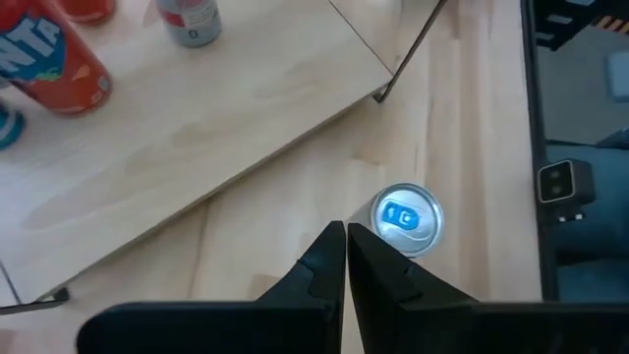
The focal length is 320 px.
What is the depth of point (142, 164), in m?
0.296
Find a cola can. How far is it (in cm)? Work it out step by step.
Position in the image: (191, 16)
Edge pixels: (165, 23), (221, 23)
Size in pixels = 221 - 165 = 56 px
Physical size ≈ 5.5 cm
Distance from the camera = focal length * physical size / size in pixels = 320 * 5.5 / 56 = 31.4 cm
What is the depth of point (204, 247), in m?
0.325
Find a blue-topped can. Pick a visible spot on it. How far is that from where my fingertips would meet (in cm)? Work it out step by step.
Where the fingertips would meet: at (346, 235), depth ≈ 11.0 cm
Blue-topped can: at (407, 211), depth ≈ 22.1 cm
Ahead = object depth - fingertip depth = 22.1 - 11.0 = 11.1 cm
Right of the fingertips ≈ 5.2 cm
Down from the fingertips ≈ 0.3 cm
Straight-line distance = sqrt(ahead^2 + right^2 + down^2) = sqrt(11.1^2 + 5.2^2 + 0.3^2) = 12.3 cm
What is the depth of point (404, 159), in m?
0.378
